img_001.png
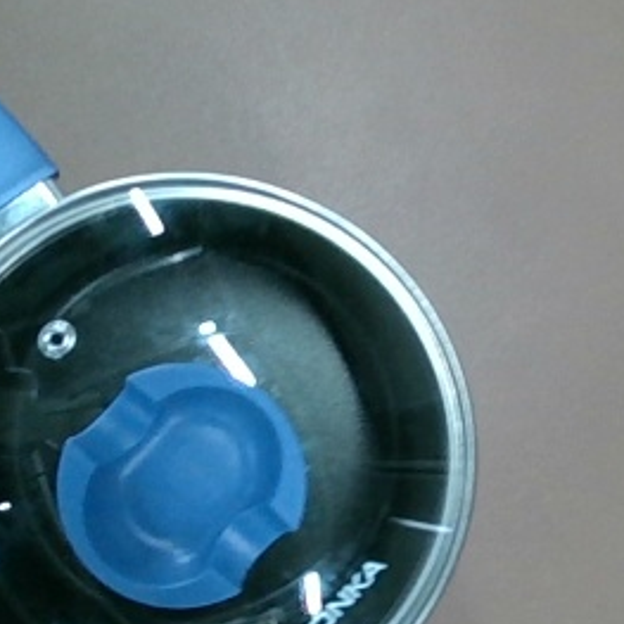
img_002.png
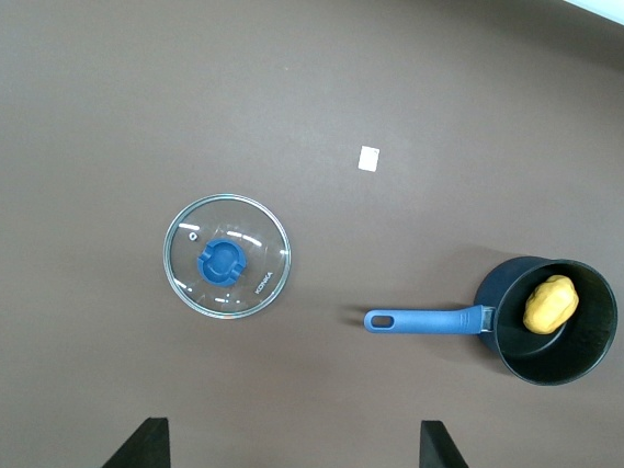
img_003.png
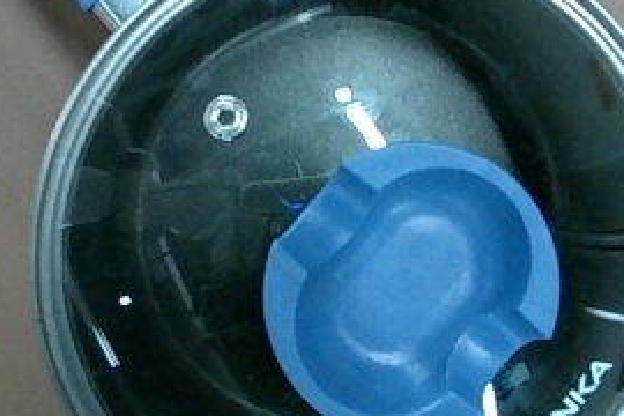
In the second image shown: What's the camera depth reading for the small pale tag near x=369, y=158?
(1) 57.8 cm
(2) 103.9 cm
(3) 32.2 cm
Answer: (1) 57.8 cm
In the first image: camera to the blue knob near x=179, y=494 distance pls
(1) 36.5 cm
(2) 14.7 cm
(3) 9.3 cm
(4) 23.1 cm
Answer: (4) 23.1 cm
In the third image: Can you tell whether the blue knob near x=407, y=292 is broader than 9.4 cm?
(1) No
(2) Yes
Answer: (1) No
